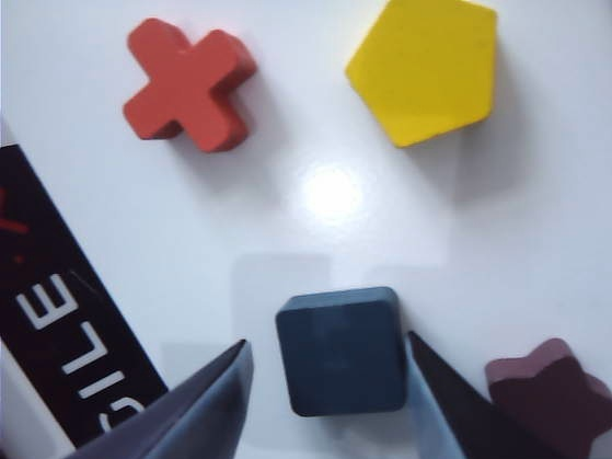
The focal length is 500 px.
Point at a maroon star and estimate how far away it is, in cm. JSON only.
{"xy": [543, 389], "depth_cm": 13.3}
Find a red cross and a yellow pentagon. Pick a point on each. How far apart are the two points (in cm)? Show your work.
Red cross: at (193, 77), depth ~ 12.6 cm
Yellow pentagon: at (419, 70), depth ~ 11.9 cm
Difference in the image plane ~ 5.6 cm
Depth difference = 12.6 - 11.9 = 0.7 cm
Straight-line distance = sqrt(difference in the image plane**2 + depth difference**2) = sqrt(5.6**2 + 0.7**2) = 5.6 cm
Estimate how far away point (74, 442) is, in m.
0.229
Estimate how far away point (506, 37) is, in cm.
12.4
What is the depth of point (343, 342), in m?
0.131
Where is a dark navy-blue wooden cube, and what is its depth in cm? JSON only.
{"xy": [339, 336], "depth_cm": 13.1}
